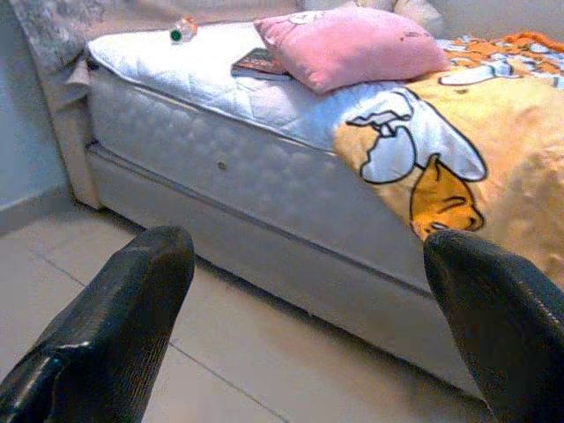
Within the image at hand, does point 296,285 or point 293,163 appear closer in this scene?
point 293,163

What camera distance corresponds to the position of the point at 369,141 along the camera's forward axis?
0.651m

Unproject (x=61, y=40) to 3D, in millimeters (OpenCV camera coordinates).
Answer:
(-595, -446, 948)

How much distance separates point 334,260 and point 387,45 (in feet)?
1.515

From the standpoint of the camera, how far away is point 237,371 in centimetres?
84.2

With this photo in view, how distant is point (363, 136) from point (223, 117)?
334 millimetres

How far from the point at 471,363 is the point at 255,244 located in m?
0.856

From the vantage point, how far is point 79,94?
103.6cm

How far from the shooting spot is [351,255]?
0.764 meters

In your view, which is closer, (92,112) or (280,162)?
(280,162)

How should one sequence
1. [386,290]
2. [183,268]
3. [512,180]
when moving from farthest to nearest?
[386,290] → [512,180] → [183,268]

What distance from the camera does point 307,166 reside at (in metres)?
0.737

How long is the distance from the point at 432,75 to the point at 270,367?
2.556 feet

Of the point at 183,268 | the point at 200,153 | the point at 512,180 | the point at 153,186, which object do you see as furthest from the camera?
the point at 153,186

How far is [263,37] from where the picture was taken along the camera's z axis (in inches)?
30.84

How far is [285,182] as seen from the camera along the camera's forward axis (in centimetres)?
78.5

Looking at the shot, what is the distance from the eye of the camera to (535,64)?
3.524ft

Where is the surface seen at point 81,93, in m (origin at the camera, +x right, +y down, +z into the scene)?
(-0.591, -0.330, 1.035)

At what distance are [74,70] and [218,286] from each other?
0.741 m

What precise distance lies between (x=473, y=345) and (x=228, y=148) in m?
0.796

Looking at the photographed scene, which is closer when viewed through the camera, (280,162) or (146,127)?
(280,162)

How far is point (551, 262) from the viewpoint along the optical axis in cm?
52.0

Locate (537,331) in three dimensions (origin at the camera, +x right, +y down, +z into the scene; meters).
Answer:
(0.044, 0.022, 0.061)
